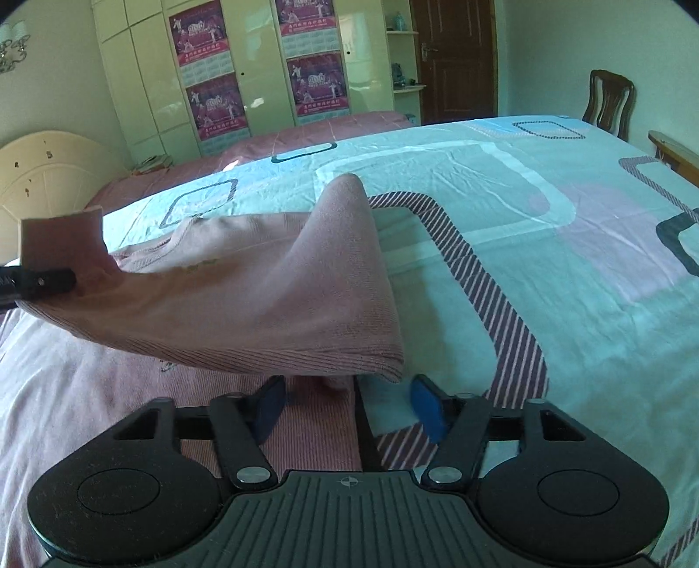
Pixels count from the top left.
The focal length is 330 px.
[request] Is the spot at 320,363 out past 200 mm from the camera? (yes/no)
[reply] No.
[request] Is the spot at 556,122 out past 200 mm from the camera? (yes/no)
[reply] Yes.
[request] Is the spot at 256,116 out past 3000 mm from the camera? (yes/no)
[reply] No.
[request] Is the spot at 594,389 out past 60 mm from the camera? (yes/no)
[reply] Yes.
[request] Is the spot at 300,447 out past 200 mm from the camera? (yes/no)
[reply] No.
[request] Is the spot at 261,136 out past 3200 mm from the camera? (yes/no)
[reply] No.
